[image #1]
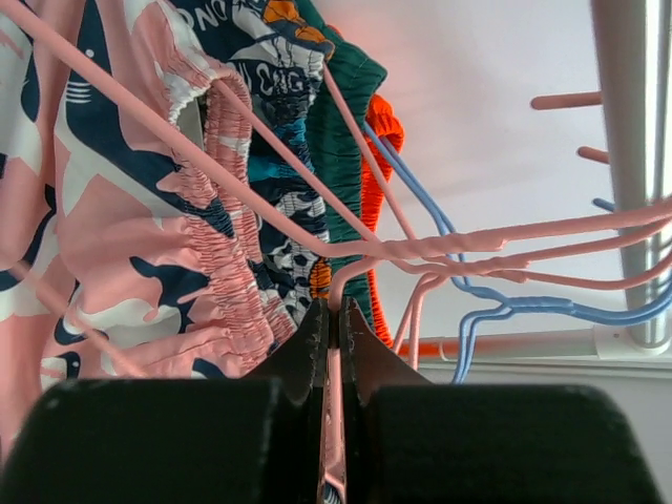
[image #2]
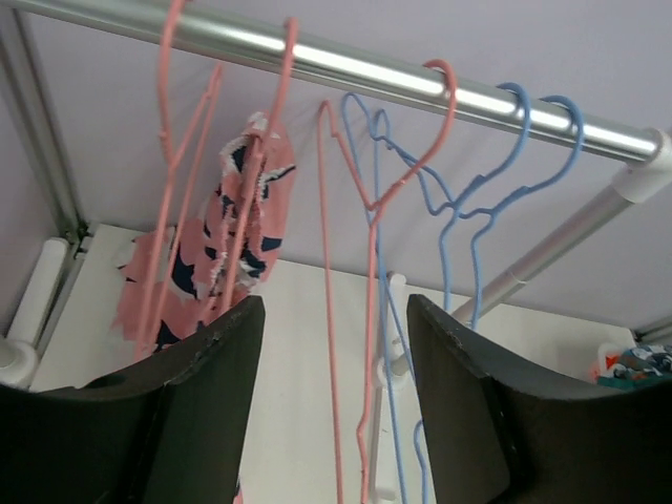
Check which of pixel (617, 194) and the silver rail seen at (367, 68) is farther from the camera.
pixel (617, 194)
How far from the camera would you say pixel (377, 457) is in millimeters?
about 584mm
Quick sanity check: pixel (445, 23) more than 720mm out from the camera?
no
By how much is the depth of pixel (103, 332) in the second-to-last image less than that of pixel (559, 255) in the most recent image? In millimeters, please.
90mm
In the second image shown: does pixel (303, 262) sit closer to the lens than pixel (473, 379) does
no
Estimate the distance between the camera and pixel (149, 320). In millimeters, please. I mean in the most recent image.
about 565mm
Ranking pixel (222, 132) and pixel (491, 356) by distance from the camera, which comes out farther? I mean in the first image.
pixel (491, 356)
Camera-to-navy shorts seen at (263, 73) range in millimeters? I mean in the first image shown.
about 231mm
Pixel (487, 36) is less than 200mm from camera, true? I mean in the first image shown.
no
